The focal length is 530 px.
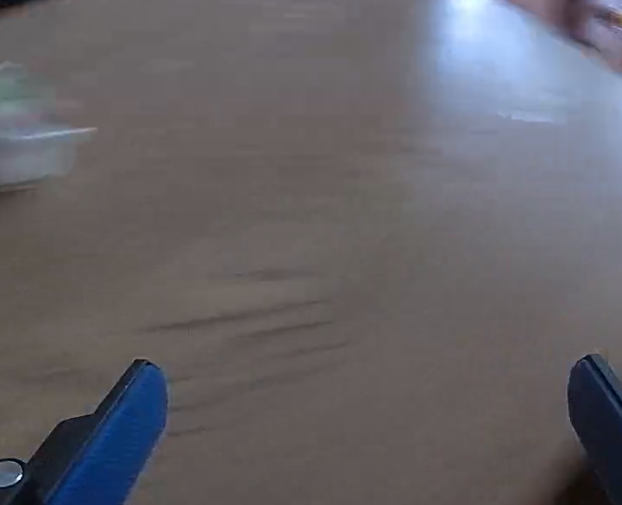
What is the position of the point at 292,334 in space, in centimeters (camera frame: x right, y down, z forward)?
(-0.8, 3.2, 20.7)

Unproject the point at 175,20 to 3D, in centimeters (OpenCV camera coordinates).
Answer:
(-10.9, -17.8, 37.5)

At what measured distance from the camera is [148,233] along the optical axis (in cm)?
23.9

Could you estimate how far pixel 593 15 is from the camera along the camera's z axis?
1.19 m

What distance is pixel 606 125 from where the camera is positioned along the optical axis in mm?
301

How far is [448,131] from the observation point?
291mm

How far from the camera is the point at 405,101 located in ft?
1.01

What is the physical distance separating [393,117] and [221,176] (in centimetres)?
10.7

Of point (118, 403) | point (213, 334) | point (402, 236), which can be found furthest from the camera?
point (402, 236)

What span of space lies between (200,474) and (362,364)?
0.241ft

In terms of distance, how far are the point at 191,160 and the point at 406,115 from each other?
0.13 meters

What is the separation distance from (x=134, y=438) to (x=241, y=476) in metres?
0.09

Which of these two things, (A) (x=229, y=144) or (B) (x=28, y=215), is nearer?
(B) (x=28, y=215)

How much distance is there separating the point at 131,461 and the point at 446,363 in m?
0.14

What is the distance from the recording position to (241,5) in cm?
39.1

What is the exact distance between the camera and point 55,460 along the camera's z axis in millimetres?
77

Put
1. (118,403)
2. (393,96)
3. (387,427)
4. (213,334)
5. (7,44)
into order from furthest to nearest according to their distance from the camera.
(7,44), (393,96), (213,334), (387,427), (118,403)

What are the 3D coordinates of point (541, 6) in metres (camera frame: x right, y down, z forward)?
(0.720, -0.778, 1.434)

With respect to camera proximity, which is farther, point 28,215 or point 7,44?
point 7,44

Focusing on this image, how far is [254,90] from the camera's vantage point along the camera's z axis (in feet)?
1.02

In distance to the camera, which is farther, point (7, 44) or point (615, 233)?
point (7, 44)

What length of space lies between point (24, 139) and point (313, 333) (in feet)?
0.56

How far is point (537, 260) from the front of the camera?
0.23 metres
